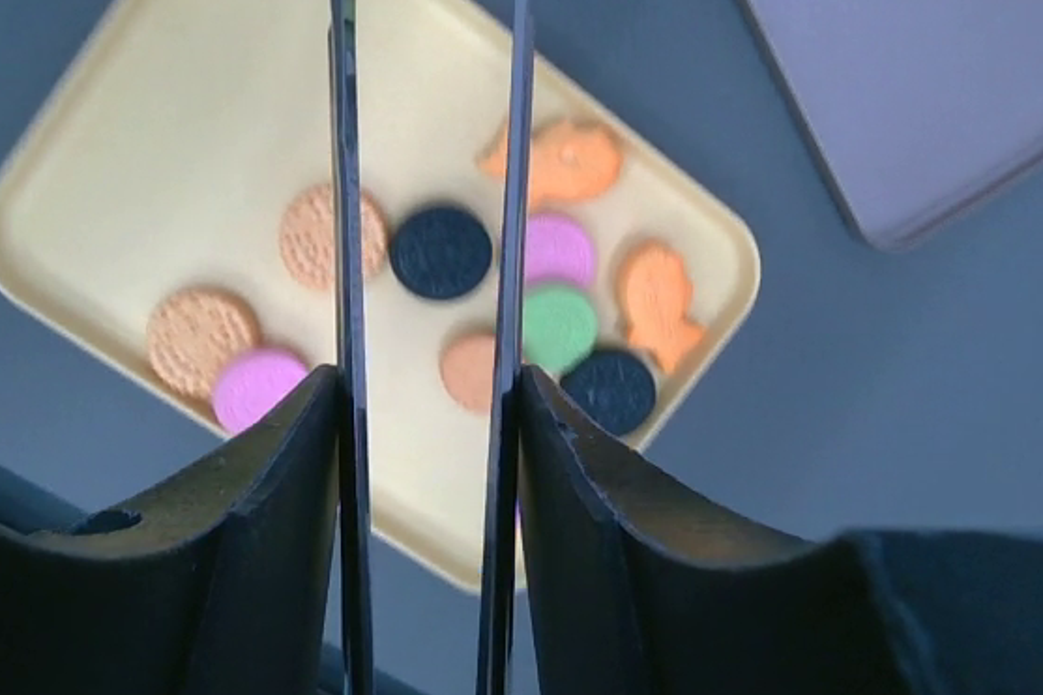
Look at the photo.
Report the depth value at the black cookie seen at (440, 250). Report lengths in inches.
12.9 inches
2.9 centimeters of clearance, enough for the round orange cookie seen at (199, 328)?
no
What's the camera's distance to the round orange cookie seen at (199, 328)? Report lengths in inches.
12.8 inches
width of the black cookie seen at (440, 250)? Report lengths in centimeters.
4.4 centimeters
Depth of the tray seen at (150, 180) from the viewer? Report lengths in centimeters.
32.2 centimeters
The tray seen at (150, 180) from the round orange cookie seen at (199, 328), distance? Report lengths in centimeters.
6.9 centimeters
